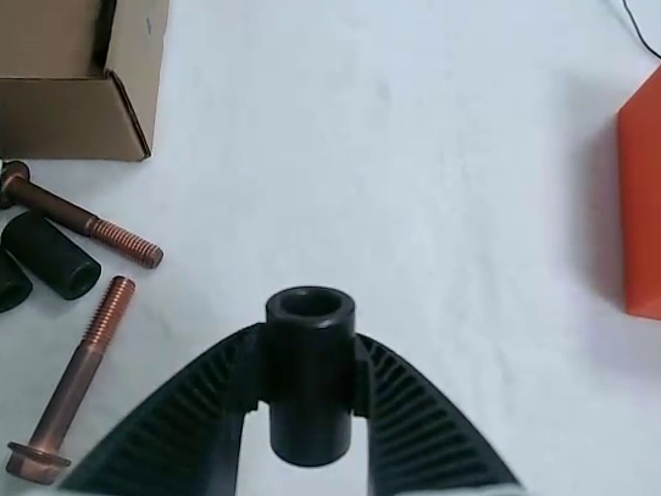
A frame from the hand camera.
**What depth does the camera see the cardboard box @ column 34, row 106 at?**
About 19.7 centimeters.

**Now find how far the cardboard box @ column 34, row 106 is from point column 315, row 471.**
About 16.3 centimeters.

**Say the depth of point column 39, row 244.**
About 20.2 centimeters.

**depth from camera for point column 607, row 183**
About 24.4 centimeters.

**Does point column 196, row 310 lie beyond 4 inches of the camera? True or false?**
True.

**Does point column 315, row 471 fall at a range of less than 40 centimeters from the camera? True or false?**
True.

